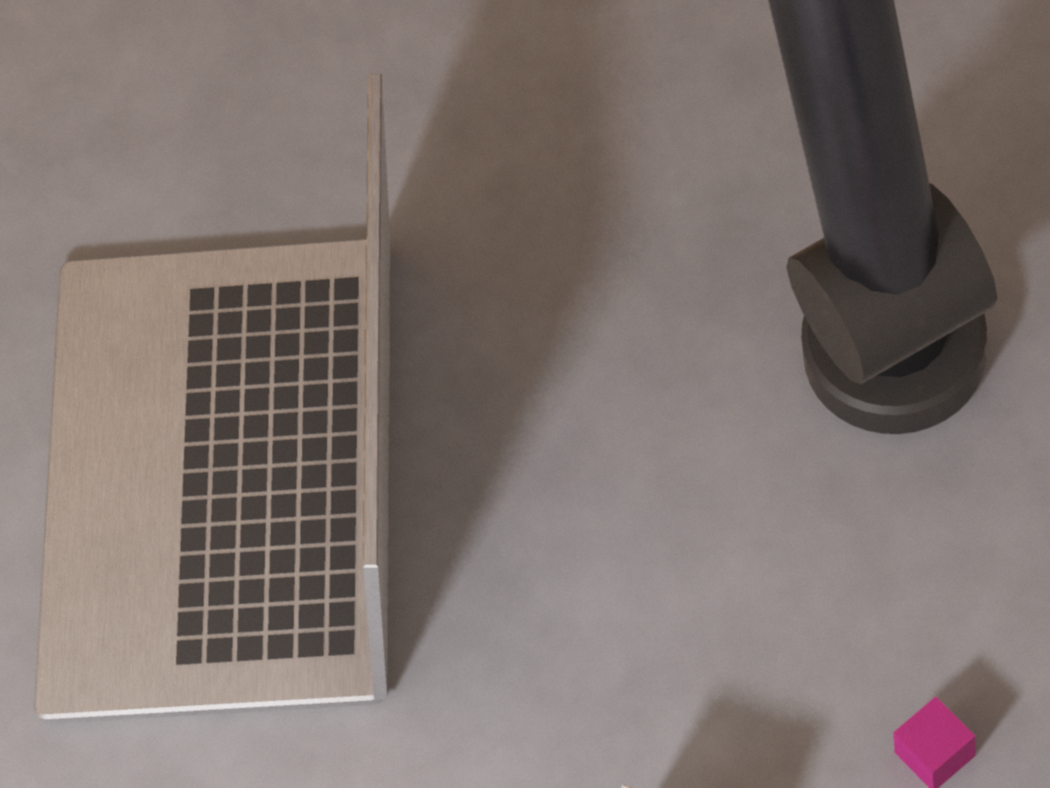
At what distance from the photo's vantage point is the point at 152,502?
206.0 centimetres

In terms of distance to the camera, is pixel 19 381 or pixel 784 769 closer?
pixel 784 769

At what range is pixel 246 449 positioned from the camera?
2.067m

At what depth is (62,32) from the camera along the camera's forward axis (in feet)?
7.365

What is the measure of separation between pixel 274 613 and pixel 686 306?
32.9 cm

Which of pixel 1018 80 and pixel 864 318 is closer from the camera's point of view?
pixel 864 318

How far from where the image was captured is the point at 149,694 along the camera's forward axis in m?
2.000

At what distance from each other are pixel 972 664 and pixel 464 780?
312 millimetres

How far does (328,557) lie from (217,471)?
0.096 meters

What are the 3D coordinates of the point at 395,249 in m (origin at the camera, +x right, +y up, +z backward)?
(-0.085, 0.095, -2.135)

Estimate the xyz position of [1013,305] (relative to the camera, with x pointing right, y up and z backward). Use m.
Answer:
(0.308, 0.056, -2.060)

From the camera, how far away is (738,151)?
7.007ft

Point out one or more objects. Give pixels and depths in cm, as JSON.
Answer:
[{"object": "block", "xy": [934, 743], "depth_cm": 190.0}]

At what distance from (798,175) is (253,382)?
0.378 m

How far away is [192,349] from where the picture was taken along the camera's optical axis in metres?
2.105

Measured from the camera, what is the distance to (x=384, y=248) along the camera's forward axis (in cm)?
198.8

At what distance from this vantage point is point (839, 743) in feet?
6.376
